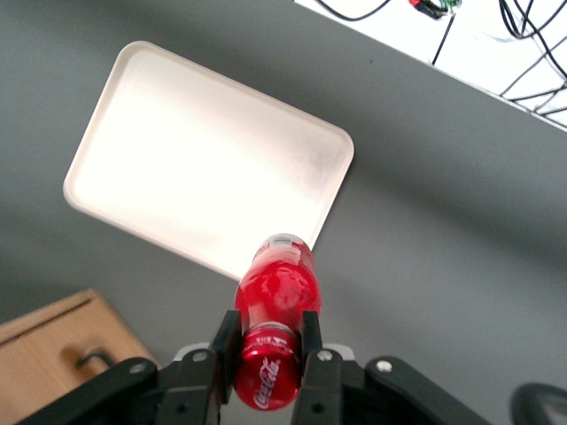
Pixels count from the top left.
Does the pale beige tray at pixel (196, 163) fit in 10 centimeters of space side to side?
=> no
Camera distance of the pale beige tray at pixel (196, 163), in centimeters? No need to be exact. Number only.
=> 50
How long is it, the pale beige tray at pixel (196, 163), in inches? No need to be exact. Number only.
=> 15
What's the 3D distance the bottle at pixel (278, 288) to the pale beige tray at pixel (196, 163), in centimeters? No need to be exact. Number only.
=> 38
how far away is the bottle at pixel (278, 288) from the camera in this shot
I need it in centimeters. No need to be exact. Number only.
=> 16
